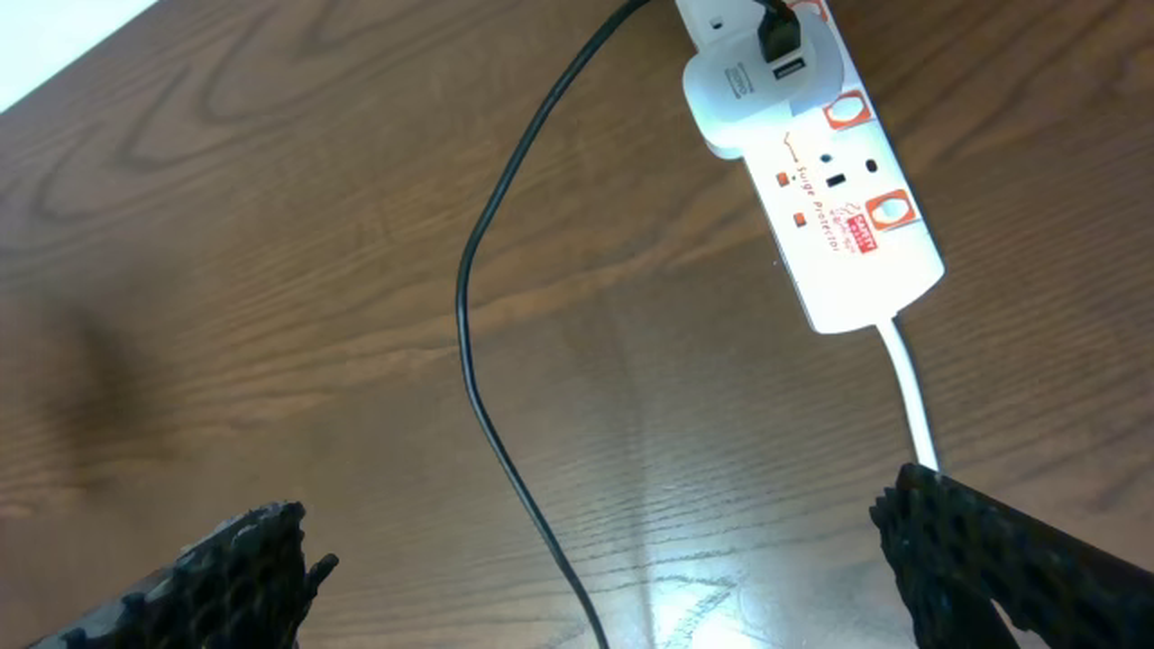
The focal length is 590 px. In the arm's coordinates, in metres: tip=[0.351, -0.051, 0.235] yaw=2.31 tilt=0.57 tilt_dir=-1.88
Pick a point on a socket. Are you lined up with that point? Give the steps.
Socket: at (815, 161)
Spot straight below the gripper: (708, 408)
Error right in the image ≈ 0.056 m
Error up in the image ≈ 0.126 m
Image right, in the arm's axes = (cos(yaw), sin(yaw)) = (cos(2.31), sin(2.31)) = (-0.674, 0.739)
Image up, in the arm's axes = (-sin(yaw), cos(yaw)) = (-0.739, -0.674)
Move = error right × image right + error up × image up = 0.056 × (-0.674, 0.739) + 0.126 × (-0.739, -0.674) = (-0.131, -0.044) m
Target = tip + move = (0.351, -0.051) + (-0.131, -0.044) = (0.220, -0.095) m
Length of the move = √((-0.131)² + (-0.044)²) = 0.138 m
Lined up (within 0.02 m)? 0.138 ≥ 0.02, so no
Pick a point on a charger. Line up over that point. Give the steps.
Charger: at (469, 368)
Spot straight below the gripper: (708, 408)
Error right in the image ≈ -0.146 m
Error up in the image ≈ 0.021 m
Image right, in the arm's axes = (cos(yaw), sin(yaw)) = (cos(2.31), sin(2.31)) = (-0.674, 0.739)
Image up, in the arm's axes = (-sin(yaw), cos(yaw)) = (-0.739, -0.674)
Move = error right × image right + error up × image up = -0.146 × (-0.674, 0.739) + 0.021 × (-0.739, -0.674) = (0.083, -0.122) m
Target = tip + move = (0.351, -0.051) + (0.083, -0.122) = (0.434, -0.173) m
Length of the move = √(0.083² + (-0.122)²) = 0.148 m
Already lined up (within 0.02 m)? 0.148 ≥ 0.02, so no
